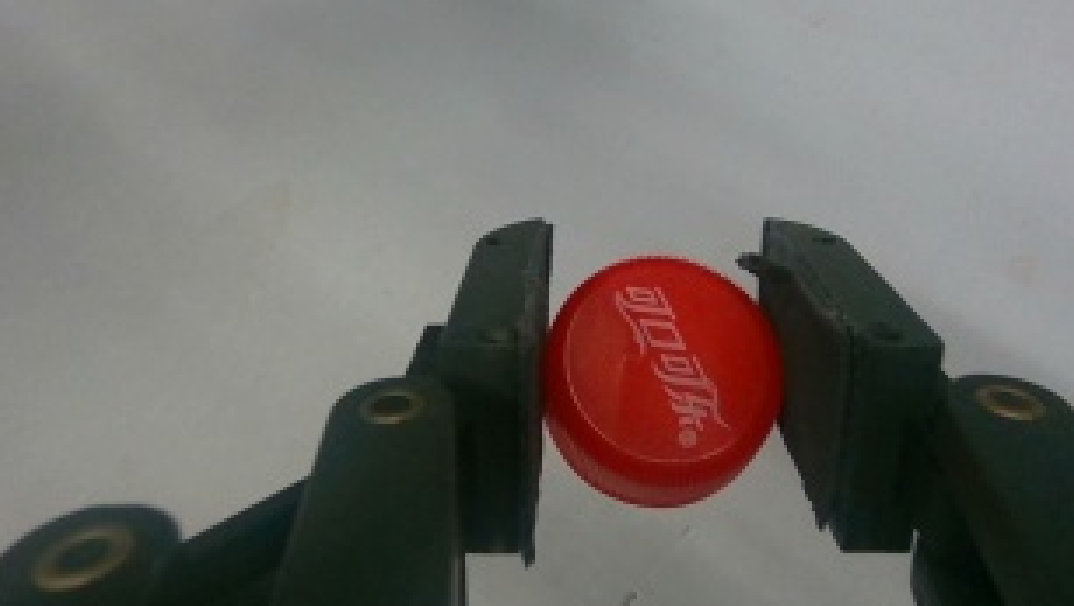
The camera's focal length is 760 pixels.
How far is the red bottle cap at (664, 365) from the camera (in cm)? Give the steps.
True size ~ 2.8 cm
Endpoints: (664, 257), (664, 506)
Size in the image = 506 - 257 = 249 px
Distance from the camera = focal length * true size / size in the image = 760 * 2.8 / 249 = 8.5 cm
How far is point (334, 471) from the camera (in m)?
0.060
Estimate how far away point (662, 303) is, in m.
0.088
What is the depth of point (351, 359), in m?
0.185
